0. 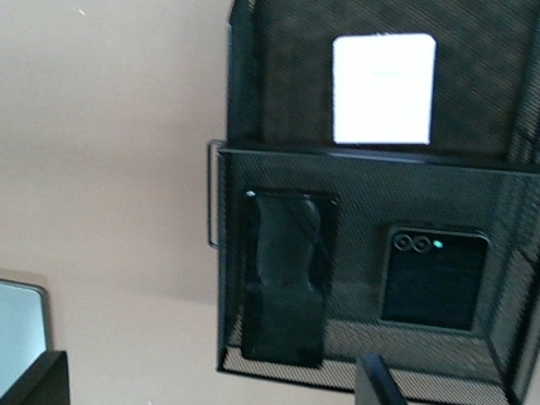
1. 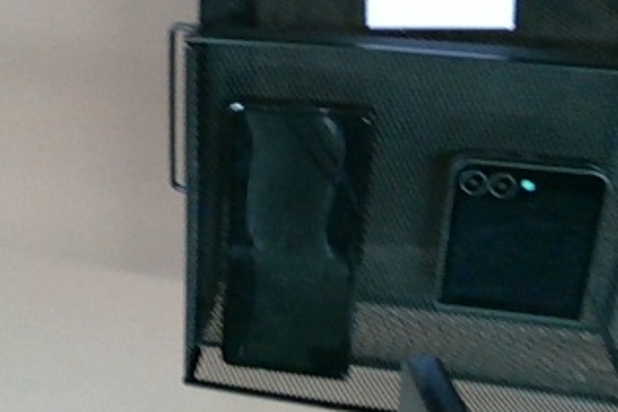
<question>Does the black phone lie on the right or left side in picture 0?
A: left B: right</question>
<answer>B</answer>
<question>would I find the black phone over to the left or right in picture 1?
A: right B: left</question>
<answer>A</answer>
